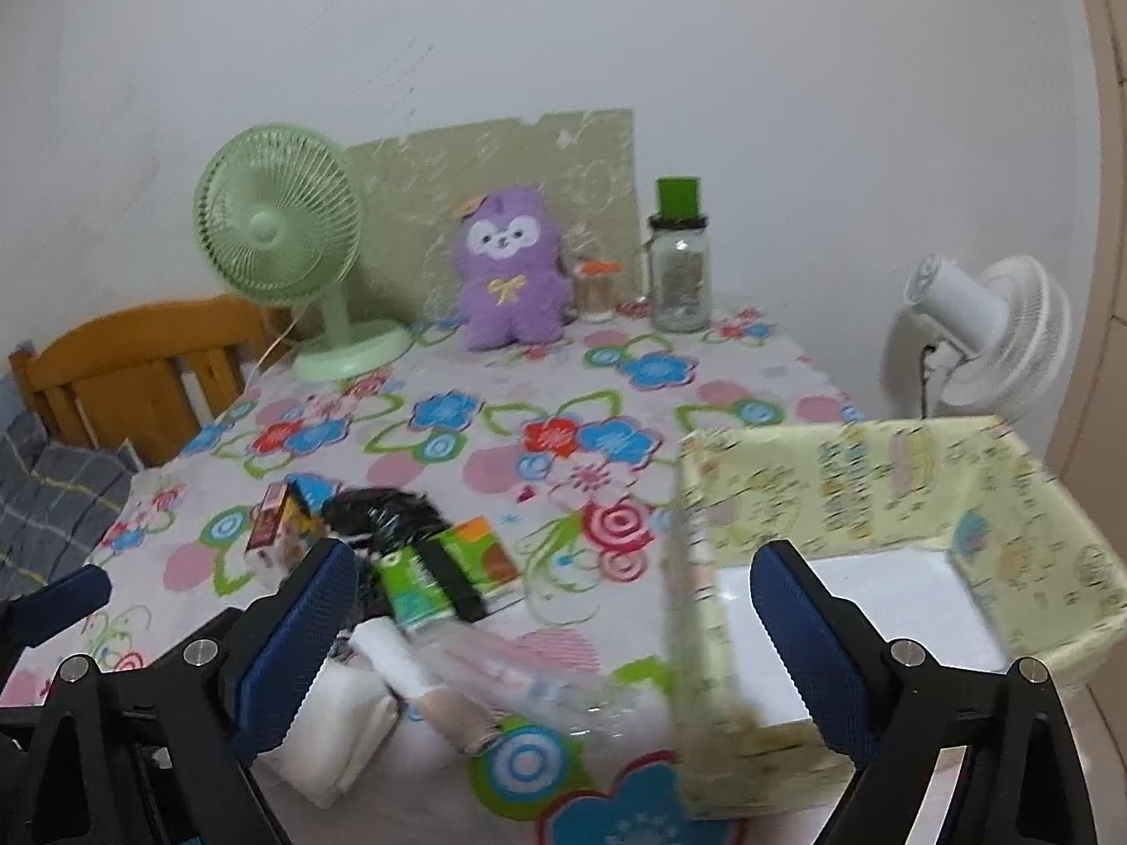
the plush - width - 125 mm
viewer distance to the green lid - 534 mm
